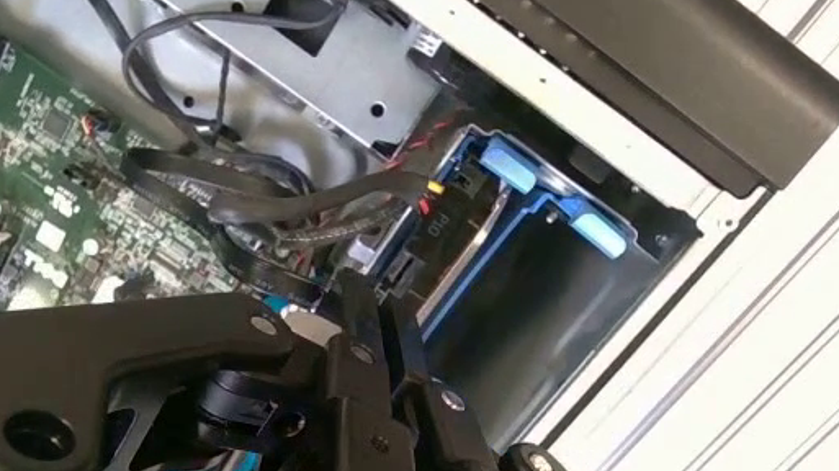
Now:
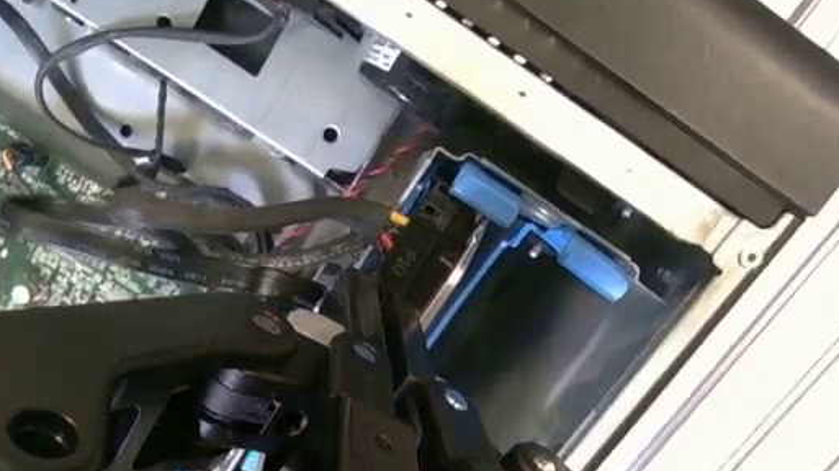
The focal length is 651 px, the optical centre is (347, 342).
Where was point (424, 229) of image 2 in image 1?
[456, 197]
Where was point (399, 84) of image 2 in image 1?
[441, 68]
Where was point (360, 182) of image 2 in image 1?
[401, 153]
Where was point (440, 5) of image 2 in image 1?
[475, 2]
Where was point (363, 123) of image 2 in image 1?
[407, 101]
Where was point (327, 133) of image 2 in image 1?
[375, 108]
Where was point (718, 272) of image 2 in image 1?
[701, 234]
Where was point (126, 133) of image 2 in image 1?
[189, 103]
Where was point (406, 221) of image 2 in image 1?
[441, 189]
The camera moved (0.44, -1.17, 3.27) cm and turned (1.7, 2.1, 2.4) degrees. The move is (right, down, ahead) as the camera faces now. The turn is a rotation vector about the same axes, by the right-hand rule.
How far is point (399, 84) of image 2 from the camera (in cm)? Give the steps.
Same point in image 1: (441, 68)
Lens distortion: small
With the camera's turn undone = (441, 68) rotated by (-1.7, -2.1, -2.4) degrees = (405, 88)
Shift in x = 405 − 399 = 6 px, too small to triangulate
Estimated depth ≈ 16.2 cm
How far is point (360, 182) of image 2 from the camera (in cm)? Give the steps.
Same point in image 1: (401, 153)
Lens distortion: small
With the camera's turn undone = (401, 153) rotated by (-1.7, -2.1, -2.4) degrees = (369, 173)
Shift in x = 369 − 360 = 9 px, too small to triangulate
Estimated depth ≈ 21.0 cm
